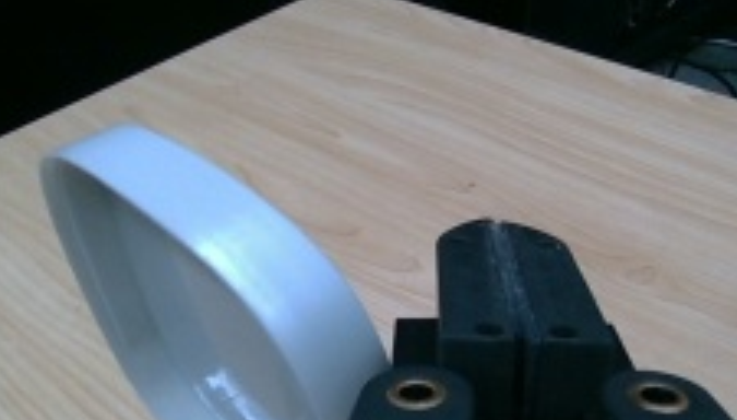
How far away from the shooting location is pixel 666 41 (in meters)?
1.747

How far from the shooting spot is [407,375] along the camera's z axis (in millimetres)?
75

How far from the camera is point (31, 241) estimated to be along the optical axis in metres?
0.389

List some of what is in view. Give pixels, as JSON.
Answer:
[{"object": "upright lid", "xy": [211, 310]}]

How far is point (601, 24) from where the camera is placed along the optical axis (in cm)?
150.7

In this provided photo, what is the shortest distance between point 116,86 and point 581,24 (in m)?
1.187

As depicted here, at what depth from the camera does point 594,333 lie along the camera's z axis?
7.5 cm

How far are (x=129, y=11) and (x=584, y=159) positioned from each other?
637mm

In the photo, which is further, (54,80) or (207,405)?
(54,80)

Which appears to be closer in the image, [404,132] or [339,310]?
[339,310]

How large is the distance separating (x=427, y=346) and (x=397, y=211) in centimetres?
28.9

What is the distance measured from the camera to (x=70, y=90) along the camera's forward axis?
2.718ft

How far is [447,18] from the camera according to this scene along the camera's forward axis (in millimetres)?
557

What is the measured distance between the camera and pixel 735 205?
1.162 ft

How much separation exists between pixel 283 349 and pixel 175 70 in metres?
0.461

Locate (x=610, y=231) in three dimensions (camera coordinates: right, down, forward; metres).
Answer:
(0.122, 0.011, 0.348)

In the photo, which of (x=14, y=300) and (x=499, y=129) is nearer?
(x=14, y=300)

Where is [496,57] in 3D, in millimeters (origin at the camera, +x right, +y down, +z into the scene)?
(91, -106, 501)
